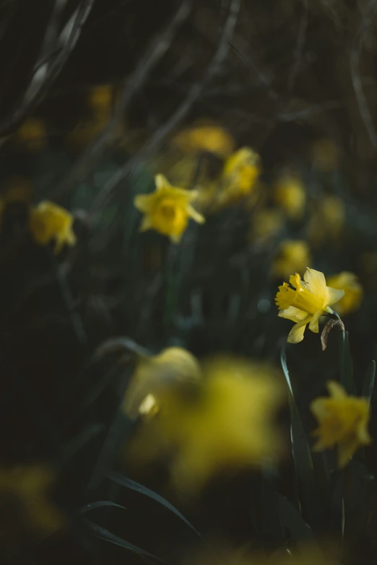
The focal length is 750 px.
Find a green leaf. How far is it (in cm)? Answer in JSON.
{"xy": [302, 458], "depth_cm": 70.1}
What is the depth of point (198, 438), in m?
0.672
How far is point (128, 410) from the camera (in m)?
0.819
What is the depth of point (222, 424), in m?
0.665
